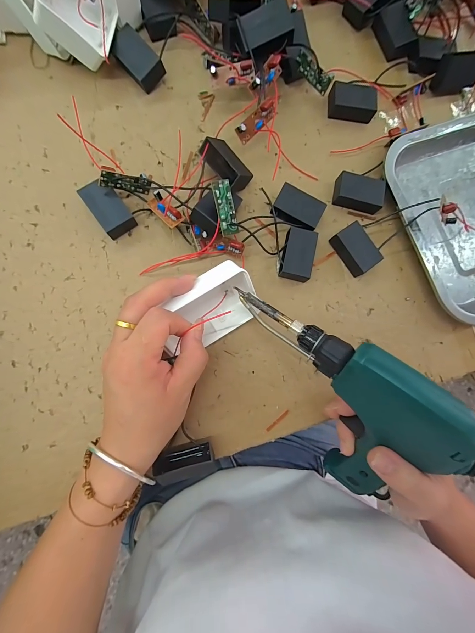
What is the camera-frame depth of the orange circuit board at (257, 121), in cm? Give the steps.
Opposite edges: (238, 137), (275, 100)
True size parallel to the image plane: about 4.9 cm
Apparent size = sqrt((275 - 238)^2 + (137 - 100)^2) = 52 px
Focal length: about 260 px
Distance = focal length * true size / apparent size = 260 * 4.9 / 52 = 24.5 cm
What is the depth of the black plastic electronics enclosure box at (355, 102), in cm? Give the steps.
Opposite edges: (327, 102), (377, 102)
True size parallel to the image plane: about 5.4 cm
Apparent size = 377 - 327 = 50 px
Distance = focal length * true size / apparent size = 260 * 5.4 / 50 = 28.1 cm
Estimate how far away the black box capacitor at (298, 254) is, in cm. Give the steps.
Opposite edges: (303, 228), (292, 280)
True size parallel to the image plane: about 5.2 cm
Apparent size = sqrt((303 - 292)^2 + (280 - 228)^2) = 53 px
Distance = focal length * true size / apparent size = 260 * 5.2 / 53 = 25.5 cm
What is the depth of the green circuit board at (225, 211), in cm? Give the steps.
Opposite edges: (219, 179), (231, 235)
True size parallel to the image plane: about 4.9 cm
Apparent size = sqrt((231 - 219)^2 + (235 - 179)^2) = 57 px
Distance = focal length * true size / apparent size = 260 * 4.9 / 57 = 22.4 cm
